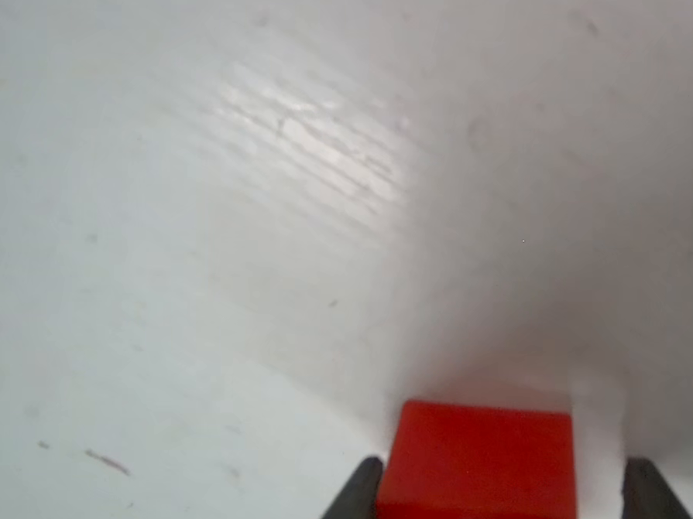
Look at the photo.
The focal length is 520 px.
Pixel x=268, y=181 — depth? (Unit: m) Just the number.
0.085
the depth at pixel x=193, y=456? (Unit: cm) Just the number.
12.6
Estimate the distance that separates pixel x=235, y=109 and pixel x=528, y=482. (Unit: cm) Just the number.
7.1
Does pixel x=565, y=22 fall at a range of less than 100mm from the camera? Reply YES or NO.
YES
